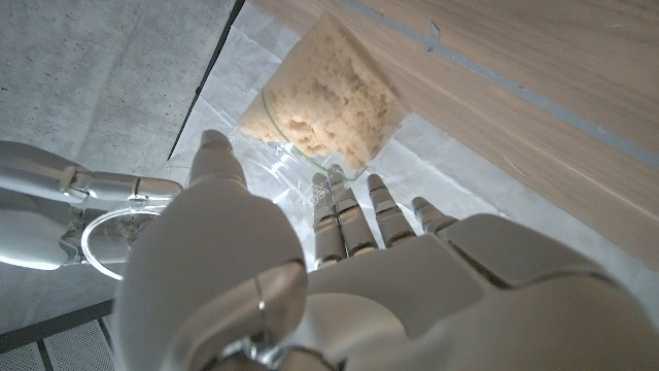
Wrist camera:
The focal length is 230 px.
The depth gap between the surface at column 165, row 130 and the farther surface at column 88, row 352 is 150 millimetres.
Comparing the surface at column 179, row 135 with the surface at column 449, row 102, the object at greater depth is the surface at column 179, row 135.
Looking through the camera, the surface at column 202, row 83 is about 882 millimetres away.
